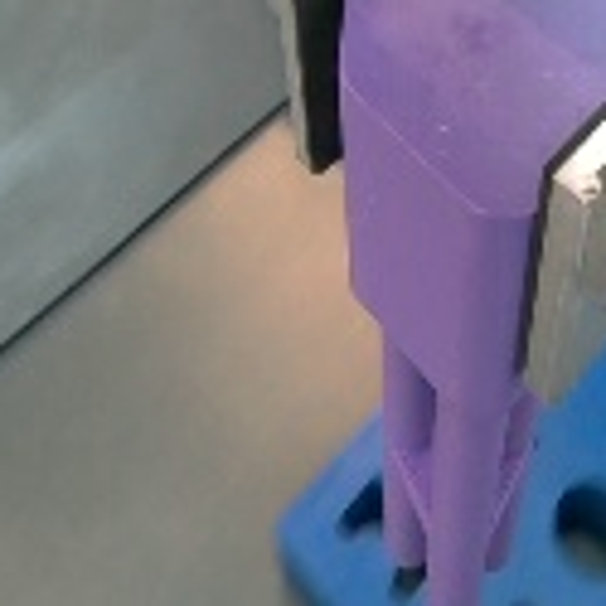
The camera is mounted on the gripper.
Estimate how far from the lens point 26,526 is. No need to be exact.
47 centimetres or so.
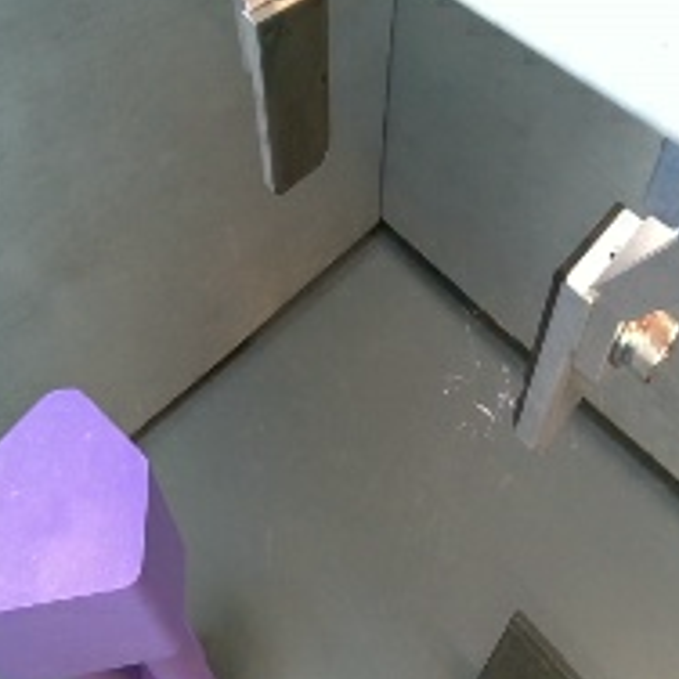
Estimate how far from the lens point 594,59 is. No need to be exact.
7 centimetres or so.
